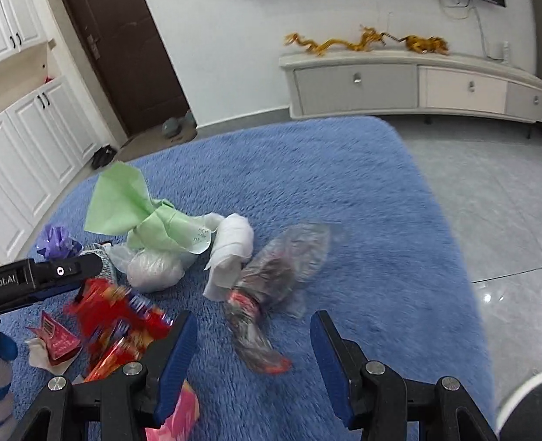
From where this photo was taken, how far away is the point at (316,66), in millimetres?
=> Roughly 1032 millimetres from the viewpoint.
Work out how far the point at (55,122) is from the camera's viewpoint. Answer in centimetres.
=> I'd say 151.7 centimetres.
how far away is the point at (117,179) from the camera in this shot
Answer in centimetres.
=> Roughly 16.2 centimetres.
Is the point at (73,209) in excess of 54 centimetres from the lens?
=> no
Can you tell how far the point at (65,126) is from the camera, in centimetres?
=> About 162.3 centimetres from the camera.
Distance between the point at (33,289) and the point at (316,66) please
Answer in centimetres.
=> ~122.1 centimetres
